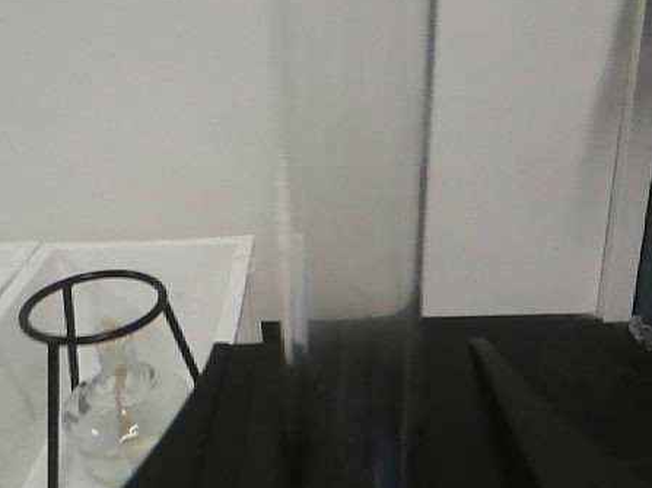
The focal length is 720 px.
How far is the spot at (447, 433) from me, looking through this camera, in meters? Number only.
0.090

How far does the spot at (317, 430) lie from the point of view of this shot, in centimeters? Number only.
9.6

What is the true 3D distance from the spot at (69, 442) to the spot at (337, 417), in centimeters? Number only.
40.8

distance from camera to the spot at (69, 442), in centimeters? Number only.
45.9

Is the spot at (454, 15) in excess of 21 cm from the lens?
Yes.

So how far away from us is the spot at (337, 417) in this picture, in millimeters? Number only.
96

